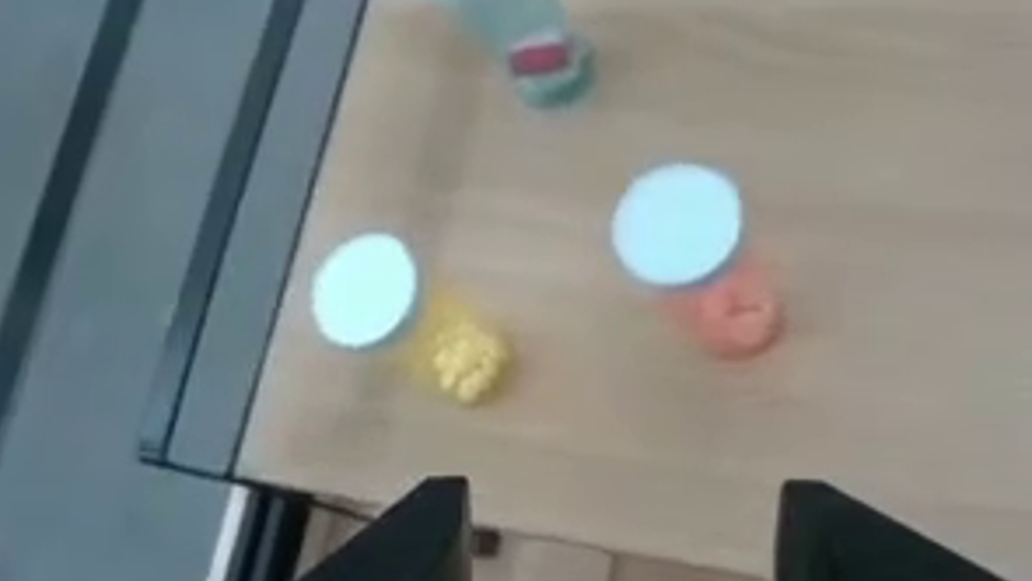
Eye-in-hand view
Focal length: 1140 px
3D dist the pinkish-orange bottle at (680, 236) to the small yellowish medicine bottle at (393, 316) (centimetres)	6.4
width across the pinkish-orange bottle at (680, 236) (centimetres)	2.0
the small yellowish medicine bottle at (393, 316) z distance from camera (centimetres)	24.5
